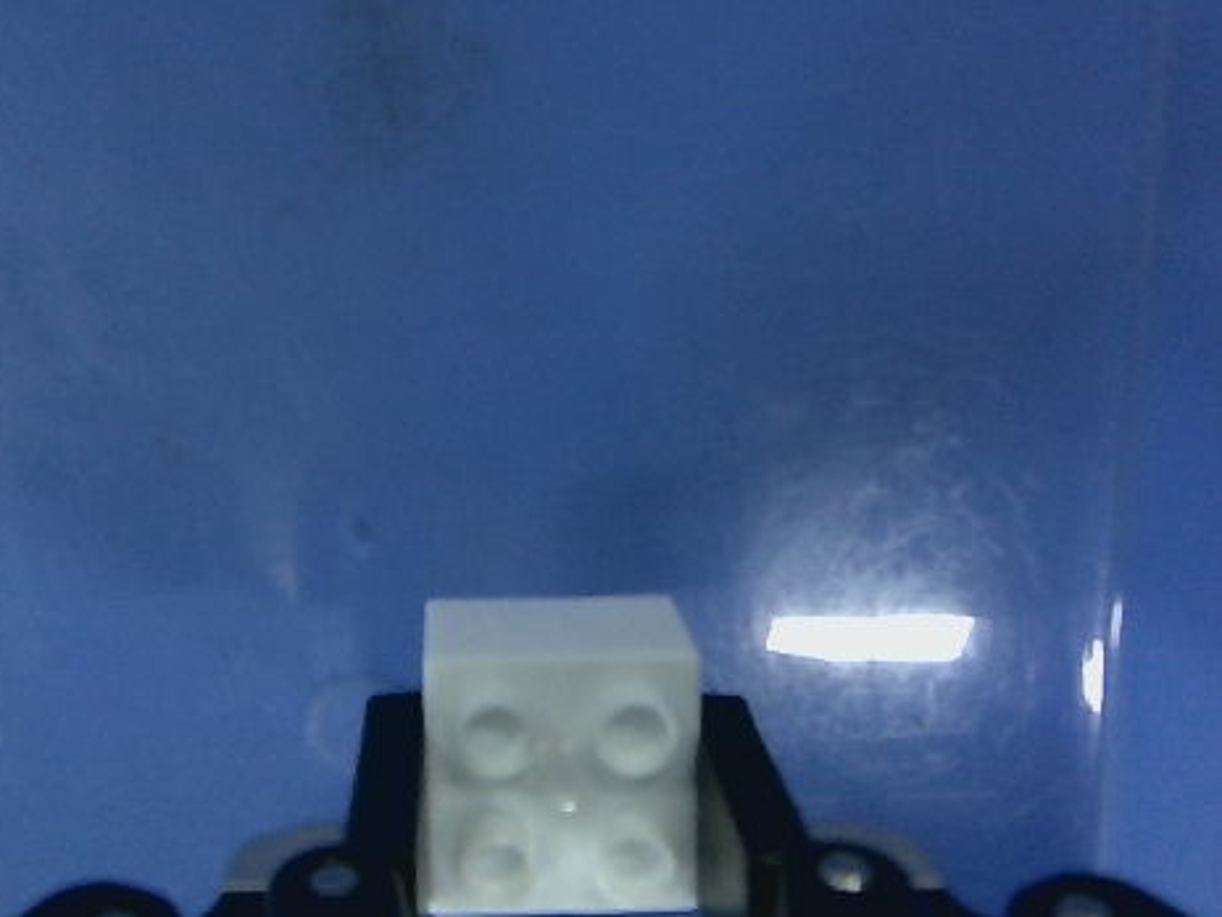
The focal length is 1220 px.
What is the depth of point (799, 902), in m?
0.11
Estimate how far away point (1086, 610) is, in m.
0.18
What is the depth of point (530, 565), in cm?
17.8
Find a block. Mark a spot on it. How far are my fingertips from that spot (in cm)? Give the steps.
Where the fingertips would meet: pixel (567, 759), depth ~ 16.0 cm
Block: pixel (562, 699), depth ~ 13.8 cm
Forward = object depth - fingertip depth = 13.8 - 16.0 = -2.2 cm
Right of the fingertips ~ -0.2 cm
Down from the fingertips ~ -1.5 cm
Total distance = sqrt(forward**2 + right**2 + down**2) = sqrt((-2.2)**2 + (-0.2)**2 + (-1.5)**2) = 2.7 cm
